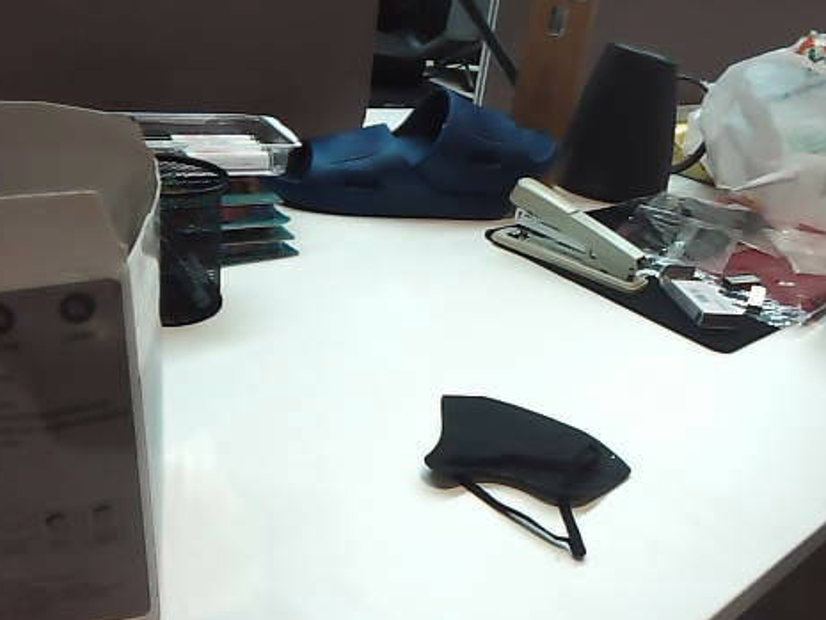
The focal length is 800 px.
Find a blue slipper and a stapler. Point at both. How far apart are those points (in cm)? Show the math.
Blue slipper: at (455, 158), depth ≈ 83.0 cm
Stapler: at (555, 231), depth ≈ 77.9 cm
Difference across the image ≈ 12.6 cm
Depth difference = 83.0 - 77.9 = 5.1 cm
Straight-line distance = sqrt(difference across the image^2 + depth difference^2) = sqrt(12.6^2 + 5.1^2) = 13.6 cm
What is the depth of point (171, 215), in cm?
53.9
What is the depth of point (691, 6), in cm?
126.1
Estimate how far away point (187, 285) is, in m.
0.57
